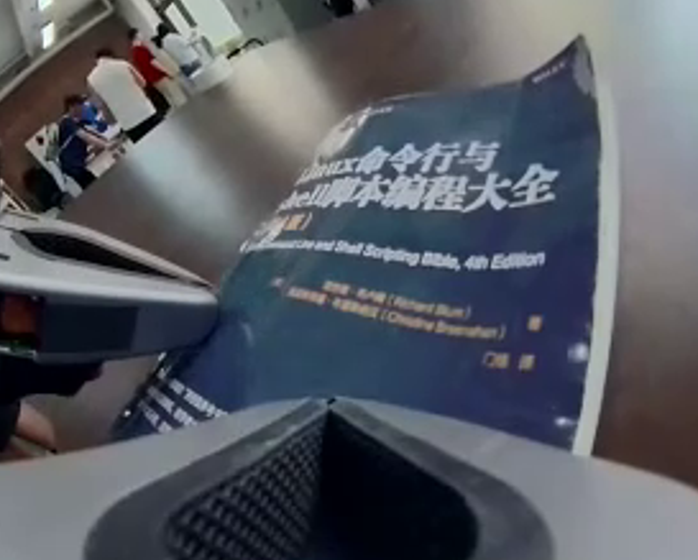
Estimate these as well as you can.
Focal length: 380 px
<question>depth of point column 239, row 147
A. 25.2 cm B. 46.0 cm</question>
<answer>B. 46.0 cm</answer>
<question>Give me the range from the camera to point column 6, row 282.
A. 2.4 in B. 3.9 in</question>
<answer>B. 3.9 in</answer>
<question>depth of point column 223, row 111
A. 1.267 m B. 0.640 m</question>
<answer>B. 0.640 m</answer>
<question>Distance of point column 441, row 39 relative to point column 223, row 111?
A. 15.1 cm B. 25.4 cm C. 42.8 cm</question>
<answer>C. 42.8 cm</answer>
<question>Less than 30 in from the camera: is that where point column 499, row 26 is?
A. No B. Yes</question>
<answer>B. Yes</answer>
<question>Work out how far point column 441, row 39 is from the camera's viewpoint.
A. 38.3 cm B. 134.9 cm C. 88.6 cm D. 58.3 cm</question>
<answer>A. 38.3 cm</answer>
